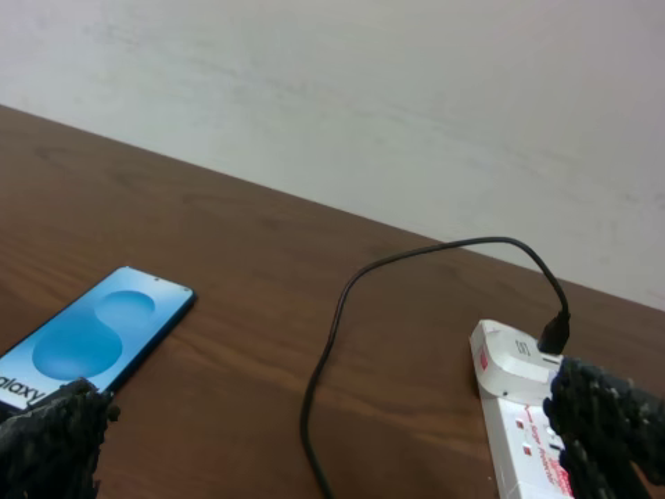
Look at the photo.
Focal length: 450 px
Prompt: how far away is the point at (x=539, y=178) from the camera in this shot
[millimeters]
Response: Its depth is about 579 mm.

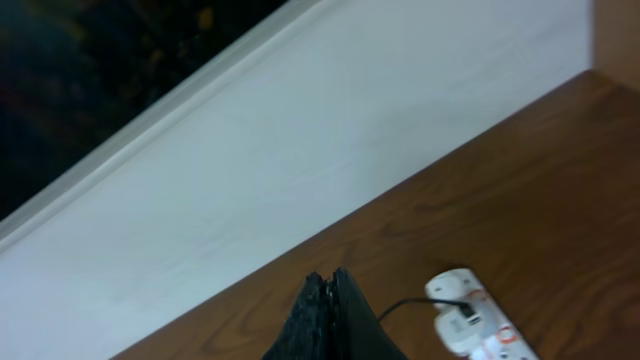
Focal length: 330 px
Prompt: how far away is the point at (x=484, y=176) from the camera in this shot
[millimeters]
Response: Its depth is about 566 mm.

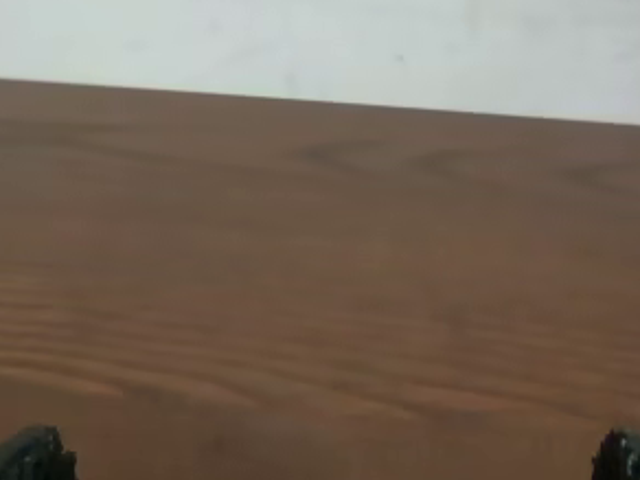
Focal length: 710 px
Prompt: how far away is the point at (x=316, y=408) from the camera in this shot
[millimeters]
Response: Its depth is about 318 mm.

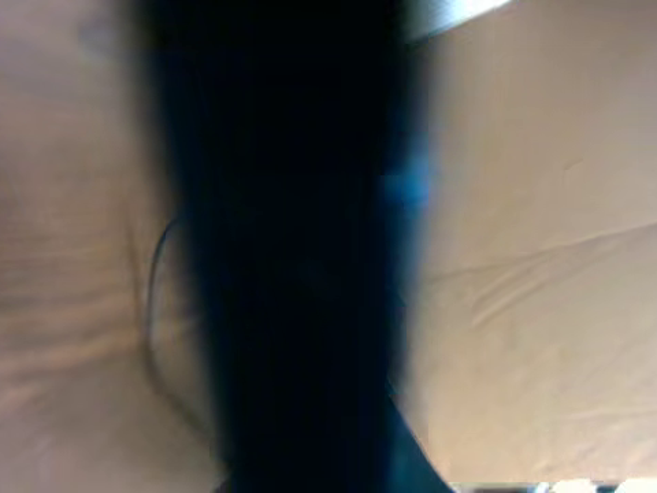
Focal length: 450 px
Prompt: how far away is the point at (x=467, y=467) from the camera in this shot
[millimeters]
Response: Its depth is about 819 mm.

